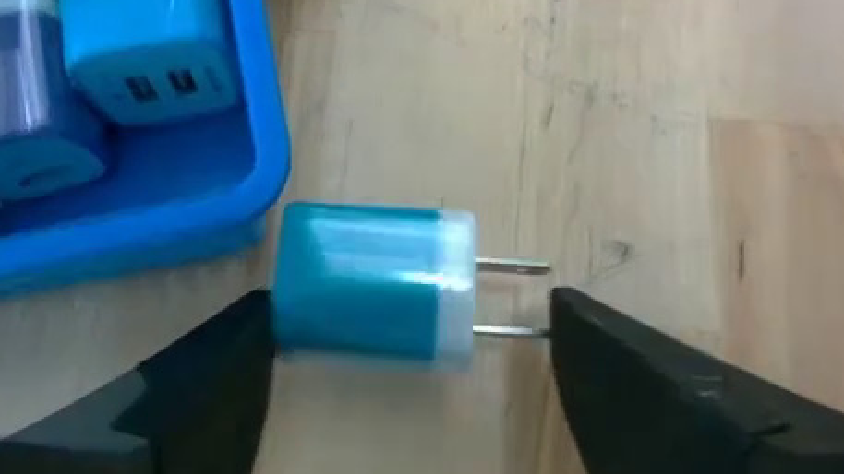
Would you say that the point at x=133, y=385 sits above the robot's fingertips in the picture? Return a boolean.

False

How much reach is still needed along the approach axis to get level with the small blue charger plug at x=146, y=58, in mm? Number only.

26

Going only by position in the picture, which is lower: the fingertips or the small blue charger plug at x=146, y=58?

The fingertips

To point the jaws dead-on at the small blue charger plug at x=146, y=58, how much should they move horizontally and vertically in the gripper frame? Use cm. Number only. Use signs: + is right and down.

-5.3, -4.3

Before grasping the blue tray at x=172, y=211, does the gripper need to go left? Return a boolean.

True

